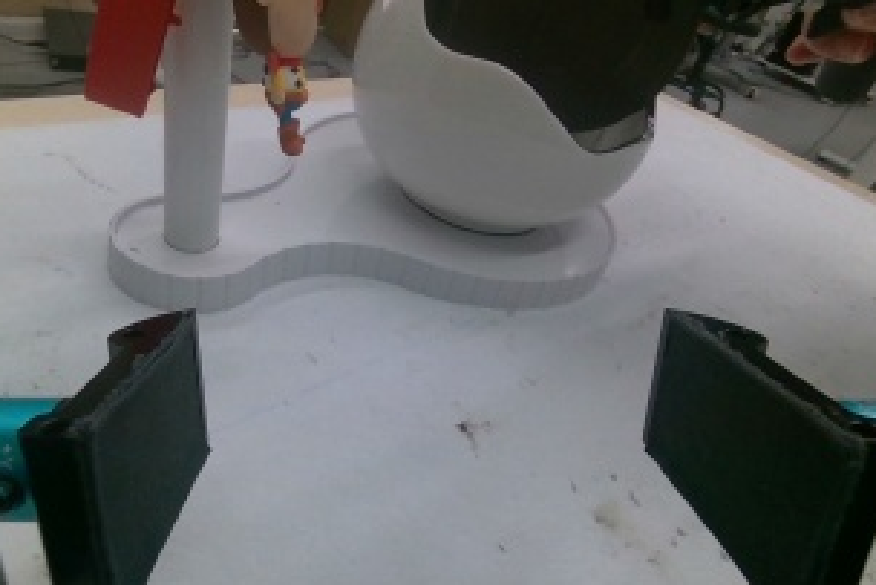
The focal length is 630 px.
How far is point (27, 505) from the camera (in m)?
0.07
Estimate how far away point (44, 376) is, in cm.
19.0
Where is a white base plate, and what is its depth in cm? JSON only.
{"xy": [332, 220], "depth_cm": 26.8}
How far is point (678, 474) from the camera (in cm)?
9.6
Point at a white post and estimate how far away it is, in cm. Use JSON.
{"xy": [200, 38], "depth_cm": 18.7}
